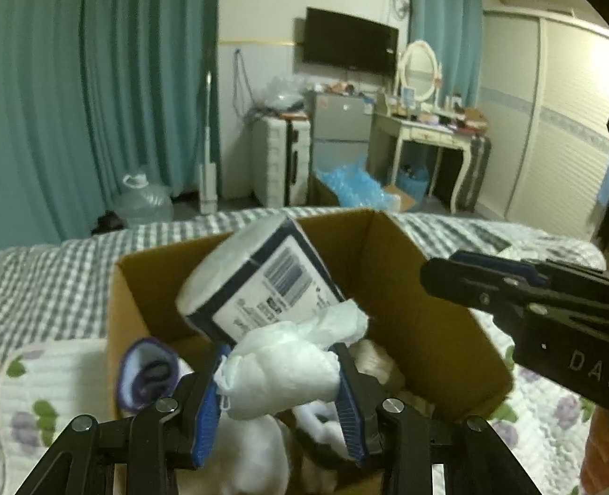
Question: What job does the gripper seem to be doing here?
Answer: Moving soft items into or out of a box

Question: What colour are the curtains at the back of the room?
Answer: Teal

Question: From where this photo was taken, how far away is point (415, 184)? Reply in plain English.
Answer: The z-distance from the camera to point (415, 184) is 77 inches.

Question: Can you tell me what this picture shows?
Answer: A black gripper with blue pads holds a bundled white item over an open cardboard box on a bed, with a TV, a small fridge and a dressing table in the background.

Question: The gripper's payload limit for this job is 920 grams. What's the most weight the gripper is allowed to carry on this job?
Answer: 920 grams

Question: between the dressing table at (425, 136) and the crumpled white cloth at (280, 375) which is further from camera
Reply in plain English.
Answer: In this photo, of the dressing table at (425, 136) and the crumpled white cloth at (280, 375), the more distant one is the dressing table.

